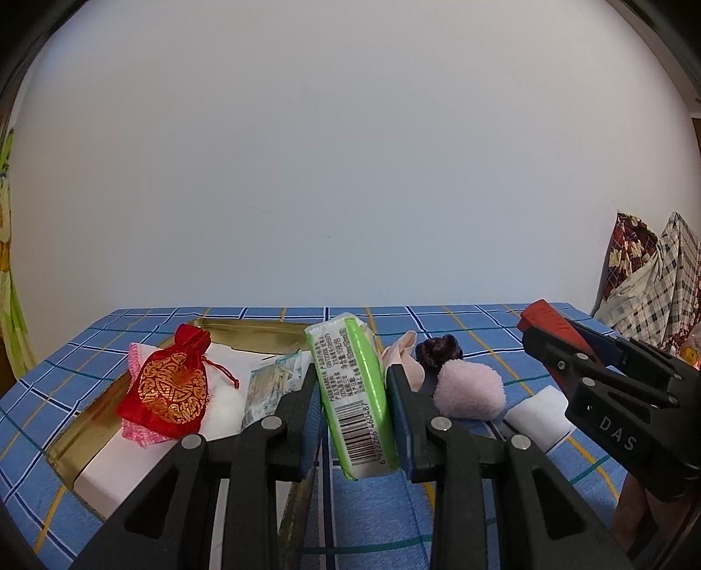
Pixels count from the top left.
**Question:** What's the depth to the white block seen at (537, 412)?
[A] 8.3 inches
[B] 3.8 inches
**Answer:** [A] 8.3 inches

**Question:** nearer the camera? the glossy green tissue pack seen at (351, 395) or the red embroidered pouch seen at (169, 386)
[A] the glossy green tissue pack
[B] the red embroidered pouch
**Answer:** [A] the glossy green tissue pack

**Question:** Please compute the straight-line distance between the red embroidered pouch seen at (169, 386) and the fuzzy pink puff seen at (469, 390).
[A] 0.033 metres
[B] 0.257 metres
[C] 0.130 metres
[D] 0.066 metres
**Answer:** [B] 0.257 metres

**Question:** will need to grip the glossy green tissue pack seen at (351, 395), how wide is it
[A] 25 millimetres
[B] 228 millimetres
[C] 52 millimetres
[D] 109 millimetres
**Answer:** [A] 25 millimetres

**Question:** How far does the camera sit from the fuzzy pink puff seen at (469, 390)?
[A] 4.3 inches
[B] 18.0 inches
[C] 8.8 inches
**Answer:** [C] 8.8 inches

